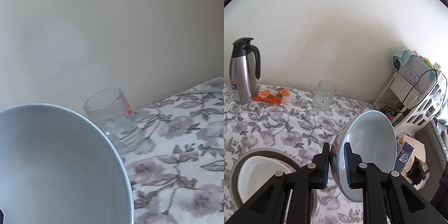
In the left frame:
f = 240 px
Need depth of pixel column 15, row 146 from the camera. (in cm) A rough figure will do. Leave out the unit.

14

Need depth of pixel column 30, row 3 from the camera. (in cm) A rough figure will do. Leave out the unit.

48

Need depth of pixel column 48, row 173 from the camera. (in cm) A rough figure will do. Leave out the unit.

13

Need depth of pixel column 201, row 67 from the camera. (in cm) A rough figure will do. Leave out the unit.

59

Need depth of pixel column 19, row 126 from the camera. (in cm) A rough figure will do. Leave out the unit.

13

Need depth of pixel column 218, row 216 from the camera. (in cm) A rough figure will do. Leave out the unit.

28

